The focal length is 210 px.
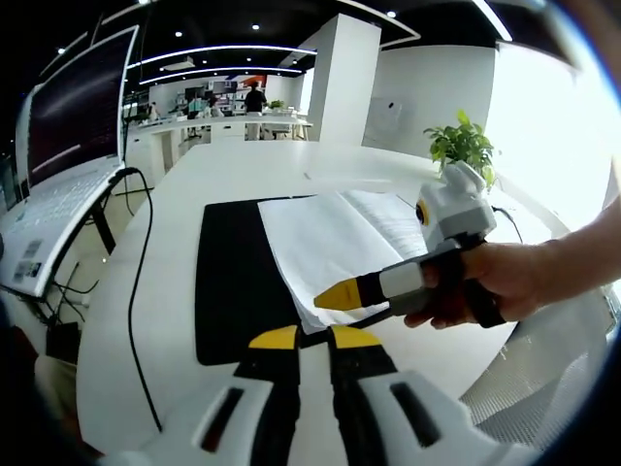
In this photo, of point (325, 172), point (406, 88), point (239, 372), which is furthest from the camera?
point (406, 88)

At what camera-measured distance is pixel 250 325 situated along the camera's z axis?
0.634ft

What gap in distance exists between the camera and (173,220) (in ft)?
1.07

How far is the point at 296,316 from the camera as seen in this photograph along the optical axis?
0.690 ft

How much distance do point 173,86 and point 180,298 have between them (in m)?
7.05

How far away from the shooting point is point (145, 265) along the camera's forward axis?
0.23 m

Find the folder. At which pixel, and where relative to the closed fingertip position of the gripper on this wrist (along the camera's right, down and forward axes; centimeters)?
(228,292), offset (-10.5, 1.3, 10.7)

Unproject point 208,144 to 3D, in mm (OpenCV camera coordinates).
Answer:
(-539, -456, 881)

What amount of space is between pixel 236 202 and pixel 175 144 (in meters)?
3.19

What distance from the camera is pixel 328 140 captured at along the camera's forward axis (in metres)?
2.83

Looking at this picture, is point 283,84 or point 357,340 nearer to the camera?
point 357,340

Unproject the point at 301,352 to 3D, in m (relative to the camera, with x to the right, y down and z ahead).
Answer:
(-0.012, 0.118, 0.176)

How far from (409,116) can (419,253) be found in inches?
127.18

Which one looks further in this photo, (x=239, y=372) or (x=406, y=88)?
(x=406, y=88)

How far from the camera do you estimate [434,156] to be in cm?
84.0

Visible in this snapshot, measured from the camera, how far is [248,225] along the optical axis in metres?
0.34

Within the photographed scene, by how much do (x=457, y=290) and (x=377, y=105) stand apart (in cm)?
392.6

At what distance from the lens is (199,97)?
13.086 ft
